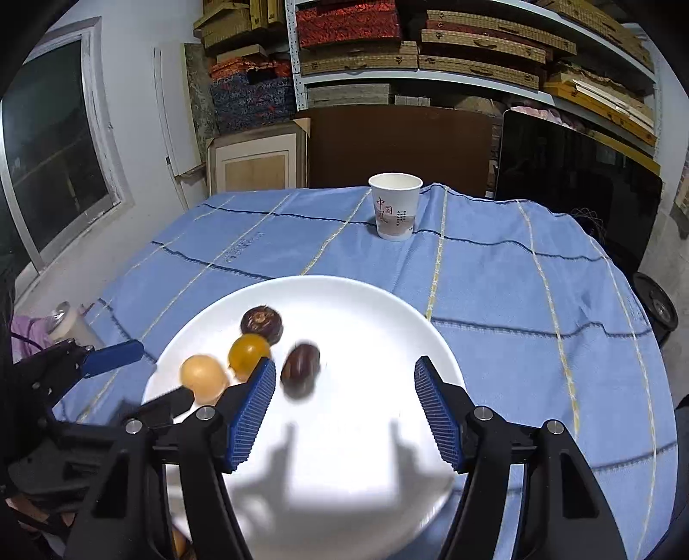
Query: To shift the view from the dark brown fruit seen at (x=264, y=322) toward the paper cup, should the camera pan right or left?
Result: right
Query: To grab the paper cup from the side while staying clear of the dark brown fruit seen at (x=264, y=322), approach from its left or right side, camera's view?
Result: right
